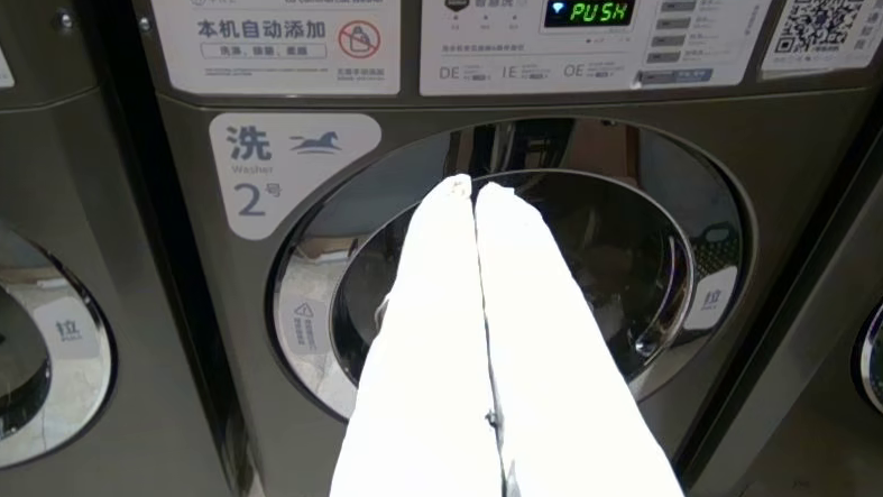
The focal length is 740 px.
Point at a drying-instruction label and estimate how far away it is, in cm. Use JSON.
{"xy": [267, 33], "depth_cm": 57.1}
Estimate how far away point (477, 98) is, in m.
0.620
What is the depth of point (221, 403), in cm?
109.0
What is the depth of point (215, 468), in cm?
110.3
